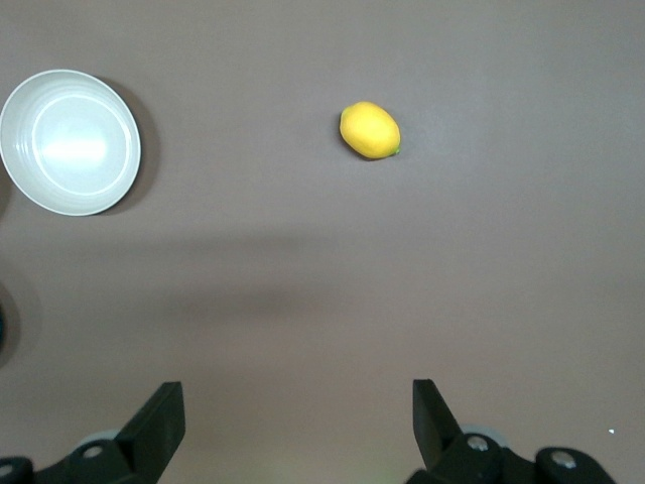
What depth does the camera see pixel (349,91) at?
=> 21.3 inches
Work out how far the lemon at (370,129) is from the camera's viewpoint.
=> 20.1 inches
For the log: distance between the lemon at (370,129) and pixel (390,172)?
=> 3.1 inches
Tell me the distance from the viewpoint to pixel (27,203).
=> 22.9 inches
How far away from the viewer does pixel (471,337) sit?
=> 23.7 inches
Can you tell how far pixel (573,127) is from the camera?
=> 21.3 inches
